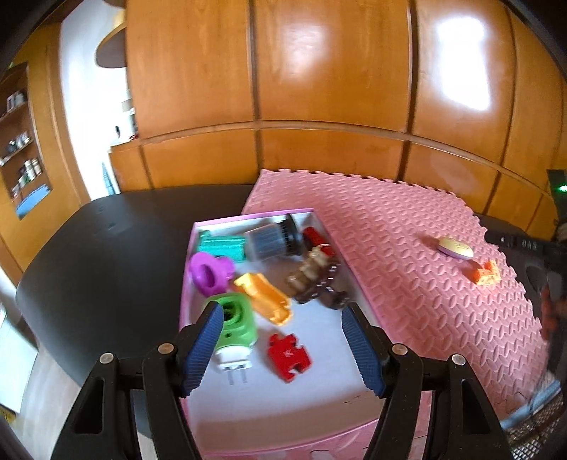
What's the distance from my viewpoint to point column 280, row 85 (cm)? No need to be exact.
40 cm
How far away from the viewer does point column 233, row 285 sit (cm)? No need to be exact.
24 cm
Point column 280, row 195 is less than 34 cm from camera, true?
No
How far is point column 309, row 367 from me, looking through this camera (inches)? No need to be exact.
7 in
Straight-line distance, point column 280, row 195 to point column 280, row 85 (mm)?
270 mm
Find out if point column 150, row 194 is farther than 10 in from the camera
Yes
